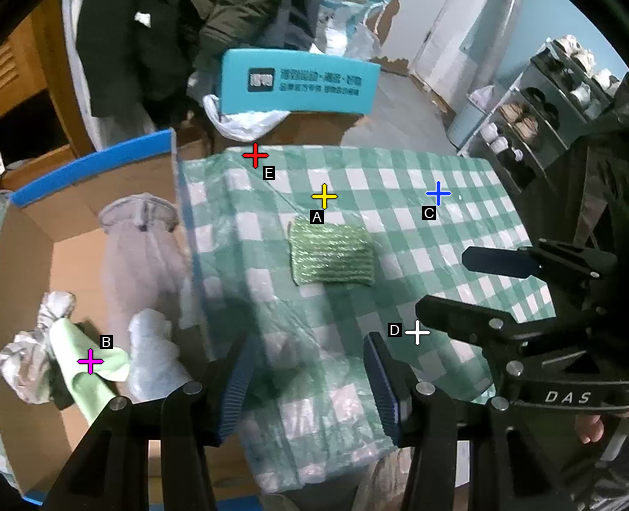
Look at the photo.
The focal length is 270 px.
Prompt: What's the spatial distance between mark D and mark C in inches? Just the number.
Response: 10.0

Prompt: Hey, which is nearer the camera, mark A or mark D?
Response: mark D

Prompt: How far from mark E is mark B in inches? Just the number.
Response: 12.1

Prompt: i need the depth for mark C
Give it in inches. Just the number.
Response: 16.6

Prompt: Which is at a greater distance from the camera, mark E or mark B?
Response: mark E

